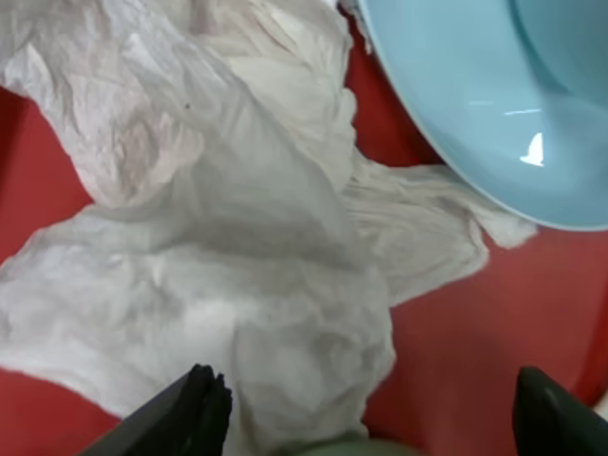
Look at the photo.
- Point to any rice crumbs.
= no rice crumbs in view
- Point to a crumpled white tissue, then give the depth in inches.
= 215,200, 4.4 inches
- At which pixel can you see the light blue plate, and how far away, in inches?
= 492,136, 5.5 inches
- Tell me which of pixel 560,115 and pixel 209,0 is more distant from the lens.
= pixel 560,115
